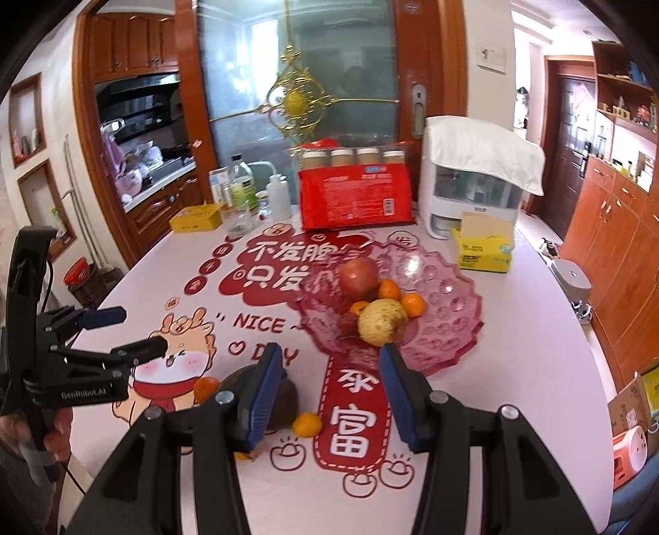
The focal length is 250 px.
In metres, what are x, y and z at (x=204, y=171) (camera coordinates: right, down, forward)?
(-0.445, -0.395, 0.745)

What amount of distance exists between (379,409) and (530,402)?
239 millimetres

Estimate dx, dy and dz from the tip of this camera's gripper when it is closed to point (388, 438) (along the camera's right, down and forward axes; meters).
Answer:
(0.070, 0.155, 0.132)

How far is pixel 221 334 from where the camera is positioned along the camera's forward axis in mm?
398

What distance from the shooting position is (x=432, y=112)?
20.72 inches

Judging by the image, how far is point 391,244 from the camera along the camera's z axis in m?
0.453

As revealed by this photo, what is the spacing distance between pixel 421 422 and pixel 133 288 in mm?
708

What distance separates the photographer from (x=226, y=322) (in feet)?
1.382

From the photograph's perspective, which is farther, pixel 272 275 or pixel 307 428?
pixel 272 275

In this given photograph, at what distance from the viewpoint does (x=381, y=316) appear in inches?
12.83

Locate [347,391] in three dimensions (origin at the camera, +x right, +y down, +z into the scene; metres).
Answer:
(0.023, 0.146, 0.316)

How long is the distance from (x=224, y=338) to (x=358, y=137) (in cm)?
63.1

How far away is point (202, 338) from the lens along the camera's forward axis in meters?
0.393

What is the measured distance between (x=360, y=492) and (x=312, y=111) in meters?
0.835

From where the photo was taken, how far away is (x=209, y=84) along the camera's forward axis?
55.6 centimetres

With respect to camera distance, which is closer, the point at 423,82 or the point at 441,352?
the point at 441,352

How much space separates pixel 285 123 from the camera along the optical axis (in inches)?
25.12

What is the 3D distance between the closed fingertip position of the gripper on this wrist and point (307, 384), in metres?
0.226

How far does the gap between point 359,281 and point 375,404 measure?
0.183m

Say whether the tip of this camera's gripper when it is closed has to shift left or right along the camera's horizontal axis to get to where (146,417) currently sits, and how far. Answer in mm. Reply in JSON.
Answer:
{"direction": "left", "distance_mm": 61}

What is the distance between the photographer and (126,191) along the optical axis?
1068 mm

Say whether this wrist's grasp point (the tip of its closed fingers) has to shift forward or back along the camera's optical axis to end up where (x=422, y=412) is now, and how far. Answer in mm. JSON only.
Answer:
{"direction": "back", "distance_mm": 57}

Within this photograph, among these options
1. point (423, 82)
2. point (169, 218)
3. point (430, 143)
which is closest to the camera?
point (430, 143)

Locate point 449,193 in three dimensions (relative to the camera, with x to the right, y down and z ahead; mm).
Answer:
(268, -201, 494)

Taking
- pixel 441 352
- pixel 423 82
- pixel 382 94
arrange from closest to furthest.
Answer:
pixel 441 352, pixel 423 82, pixel 382 94

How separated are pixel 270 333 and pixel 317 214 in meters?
0.325

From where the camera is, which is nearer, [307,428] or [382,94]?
[307,428]
